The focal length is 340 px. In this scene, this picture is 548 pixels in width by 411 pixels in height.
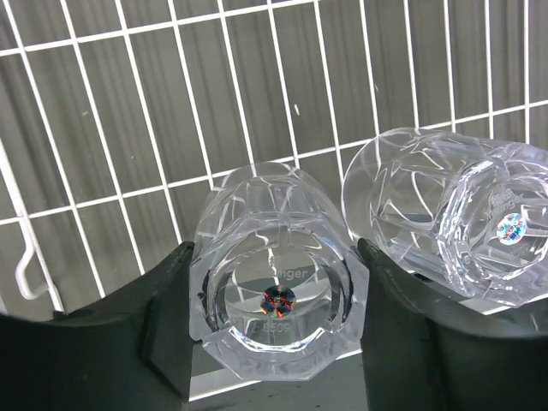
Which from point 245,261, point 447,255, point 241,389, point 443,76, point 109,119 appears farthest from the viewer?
point 241,389

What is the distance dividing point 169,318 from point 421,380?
2.57 inches

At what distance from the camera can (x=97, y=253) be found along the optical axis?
9.26 inches

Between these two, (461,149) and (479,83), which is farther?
(479,83)

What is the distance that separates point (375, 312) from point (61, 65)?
0.233 metres

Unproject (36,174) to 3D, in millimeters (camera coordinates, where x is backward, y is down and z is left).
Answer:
(-219, -21, 161)

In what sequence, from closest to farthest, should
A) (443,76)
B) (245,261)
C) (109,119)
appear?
(245,261) < (109,119) < (443,76)

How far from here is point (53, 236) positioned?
8.98 inches

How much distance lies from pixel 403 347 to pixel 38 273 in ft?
0.814

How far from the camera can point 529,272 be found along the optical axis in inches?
5.42

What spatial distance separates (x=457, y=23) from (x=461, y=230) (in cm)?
19.4

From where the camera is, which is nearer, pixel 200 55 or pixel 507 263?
pixel 507 263

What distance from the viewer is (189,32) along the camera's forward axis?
0.218 metres

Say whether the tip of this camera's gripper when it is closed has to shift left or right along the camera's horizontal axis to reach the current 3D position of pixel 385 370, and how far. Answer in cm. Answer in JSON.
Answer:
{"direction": "right", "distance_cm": 3.0}

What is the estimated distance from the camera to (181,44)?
21.8 cm

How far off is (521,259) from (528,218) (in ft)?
0.057

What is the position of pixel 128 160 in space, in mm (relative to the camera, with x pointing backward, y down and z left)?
(-227, -31, 102)

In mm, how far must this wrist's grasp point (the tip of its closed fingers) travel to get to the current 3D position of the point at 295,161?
109

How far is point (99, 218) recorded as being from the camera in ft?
0.758

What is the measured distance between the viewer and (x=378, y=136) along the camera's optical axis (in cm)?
25.1

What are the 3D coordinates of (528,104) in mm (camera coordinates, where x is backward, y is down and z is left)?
(-265, -82, -201)

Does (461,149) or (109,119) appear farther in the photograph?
(109,119)

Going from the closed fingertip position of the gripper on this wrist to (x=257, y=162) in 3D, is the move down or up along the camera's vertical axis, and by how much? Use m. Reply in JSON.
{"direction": "up", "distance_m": 0.051}

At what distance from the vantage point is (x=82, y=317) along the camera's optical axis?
6.9 cm

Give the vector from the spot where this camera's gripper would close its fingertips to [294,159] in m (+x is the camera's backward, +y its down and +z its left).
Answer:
(-0.095, -0.053, -0.011)

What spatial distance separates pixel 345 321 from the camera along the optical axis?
0.377 ft
